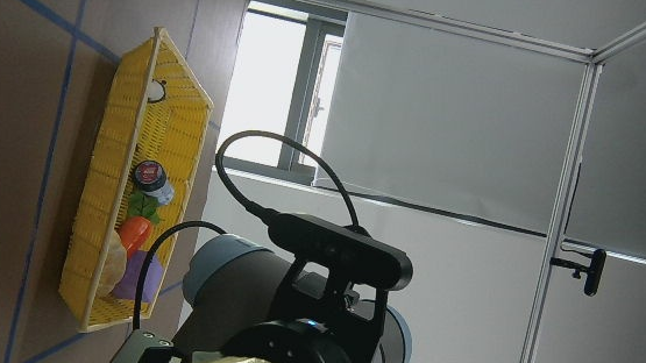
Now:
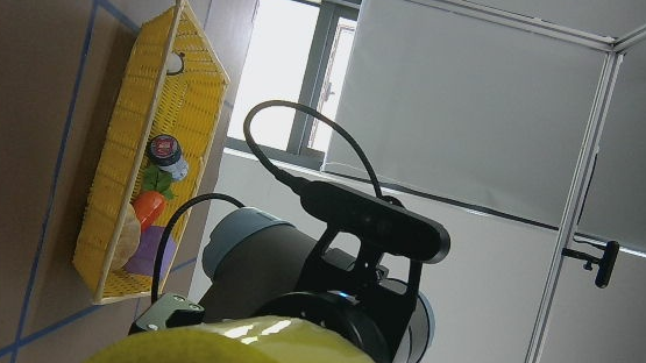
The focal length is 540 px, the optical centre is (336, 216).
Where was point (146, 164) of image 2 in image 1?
[131, 190]
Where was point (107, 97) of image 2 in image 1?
[89, 127]
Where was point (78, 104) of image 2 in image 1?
[60, 136]
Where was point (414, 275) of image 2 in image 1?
[381, 301]
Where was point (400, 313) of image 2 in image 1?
[368, 339]
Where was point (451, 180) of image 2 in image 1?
[441, 192]
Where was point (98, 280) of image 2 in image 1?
[83, 309]
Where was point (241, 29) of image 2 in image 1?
[225, 52]
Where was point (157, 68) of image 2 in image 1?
[138, 97]
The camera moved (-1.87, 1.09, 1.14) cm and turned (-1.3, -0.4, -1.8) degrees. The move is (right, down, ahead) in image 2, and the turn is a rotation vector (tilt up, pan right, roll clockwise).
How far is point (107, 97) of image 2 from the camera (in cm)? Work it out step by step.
Match in image 1: (89, 127)
Lens distortion: small
Without the rotation = (89, 127) rotated by (1.3, 0.4, 1.8) degrees = (96, 107)
Parallax in x = 96 − 107 = -11 px
Pixels from centre = 96 − 336 = -240 px
Depth = (focal length × move right − pixels from centre × move ahead) / parallax = (540 × (-1.87) − (-240) × 1.14) / (-11) = (-1009.8 − (-273.6)) / (-11) = -736.2 / (-11) = 66.9 cm
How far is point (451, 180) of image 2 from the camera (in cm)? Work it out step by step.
Match in image 1: (441, 192)
Lens distortion: small
Without the rotation = (441, 192) rotated by (1.3, 0.4, 1.8) degrees = (446, 183)
Parallax in x = 446 − 451 = -5 px, too small to triangulate
Depth by eye ≈ 267.4 cm
